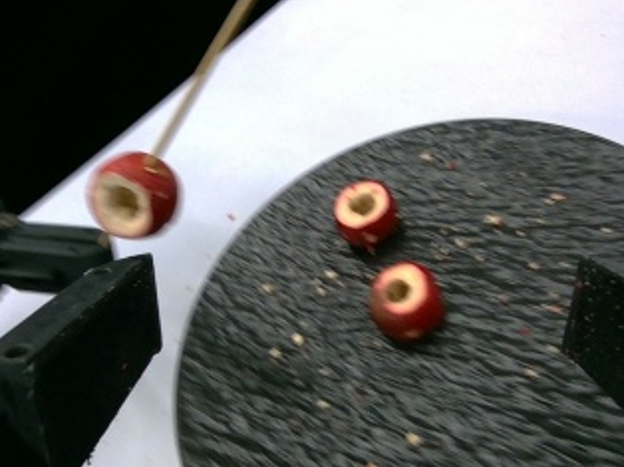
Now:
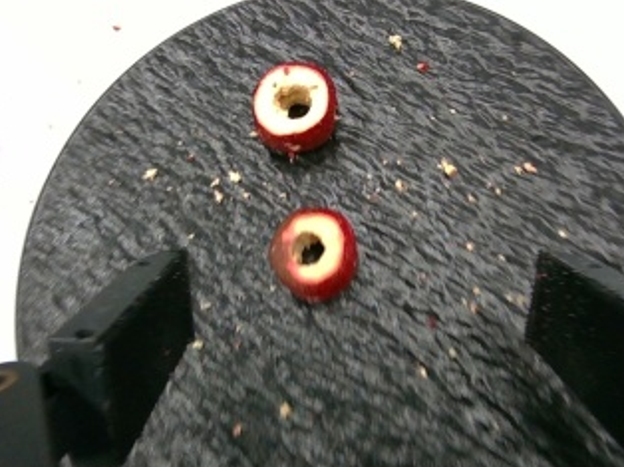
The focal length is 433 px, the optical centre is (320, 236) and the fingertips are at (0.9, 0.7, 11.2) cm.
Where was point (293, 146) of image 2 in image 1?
[369, 235]
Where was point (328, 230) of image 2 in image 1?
[411, 273]
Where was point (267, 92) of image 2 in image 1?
[342, 203]
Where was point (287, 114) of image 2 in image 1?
[360, 215]
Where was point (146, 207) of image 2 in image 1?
[268, 309]
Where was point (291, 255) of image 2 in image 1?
[385, 298]
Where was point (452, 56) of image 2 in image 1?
[470, 153]
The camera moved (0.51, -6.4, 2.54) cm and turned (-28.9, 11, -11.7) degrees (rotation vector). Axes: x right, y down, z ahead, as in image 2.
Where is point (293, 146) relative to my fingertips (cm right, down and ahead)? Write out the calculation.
Match in image 1: (369, 235)
Lens distortion: small
Corrected for the turn = (369, 235) rotated by (28.9, -11, 11.7) degrees = (309, 0)
Disparity in y = 0 − 146 = -146 px
Pixels from centre = 0 − 236 = -236 px
Depth = (focal length × move down − pixels from centre × move ahead) / disparity = (433 × (-6.4) − (-236) × 2.54) / (-146) = (-2771.2 − (-599.44)) / (-146) = -2171.76 / (-146) = 14.9 cm
Right of the camera = (x − centre x) × depth / focal length = (293 − 320) × 14.9 / 433 = -0.9 cm
Down from the camera = (y − centre y) × depth / focal length = (146 − 236) × 14.9 / 433 = -3.1 cm
From the fingertips = (right, down, depth) − fingertips = (-0.9, -3.1, 14.9) − (0.9, 0.7, 11.2) = (-1.8, -3.8, 3.7) cm
Is that point where the fingertips would close? no
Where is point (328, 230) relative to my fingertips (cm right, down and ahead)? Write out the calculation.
Match in image 1: (411, 273)
Lens distortion: small
Corrected for the turn = (411, 273) rotated by (28.9, -11, 11.7) degrees = (343, 57)
Disparity in y = 57 − 230 = -173 px
Pixels from centre = 57 − 236 = -179 px
Depth = (focal length × move down − pixels from centre × move ahead) / disparity = (433 × (-6.4) − (-179) × 2.54) / (-173) = (-2771.2 − (-454.66)) / (-173) = -2316.54 / (-173) = 13.4 cm
Right of the camera = (x − centre x) × depth / focal length = (328 − 320) × 13.4 / 433 = 0.2 cm
Down from the camera = (y − centre y) × depth / focal length = (230 − 236) × 13.4 / 433 = -0.2 cm
From the fingertips = (right, down, depth) − fingertips = (0.2, -0.2, 13.4) − (0.9, 0.7, 11.2) = (-0.7, -0.9, 2.2) cm
Is that point where the fingertips would close? no
